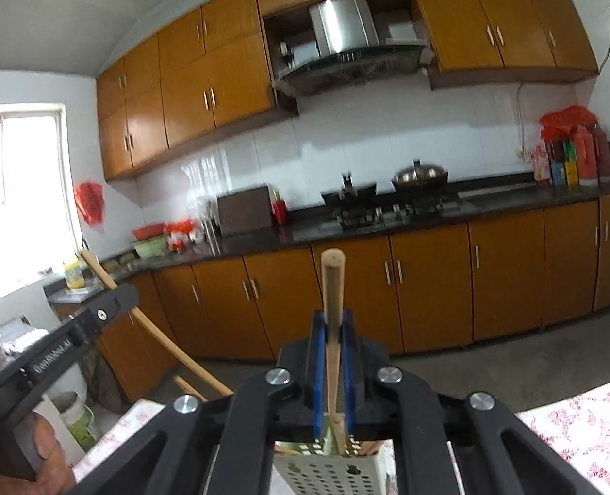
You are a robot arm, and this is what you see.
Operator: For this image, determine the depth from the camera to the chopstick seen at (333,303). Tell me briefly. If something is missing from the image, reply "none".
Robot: Close to 0.3 feet.
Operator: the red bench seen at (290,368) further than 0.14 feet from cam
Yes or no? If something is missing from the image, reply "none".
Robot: none
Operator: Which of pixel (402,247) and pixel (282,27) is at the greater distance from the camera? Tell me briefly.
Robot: That's pixel (282,27).
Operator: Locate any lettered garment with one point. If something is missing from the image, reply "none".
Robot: none
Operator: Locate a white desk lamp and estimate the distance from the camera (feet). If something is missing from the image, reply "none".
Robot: none
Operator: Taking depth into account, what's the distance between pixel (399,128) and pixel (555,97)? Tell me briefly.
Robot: Just about 3.8 feet.
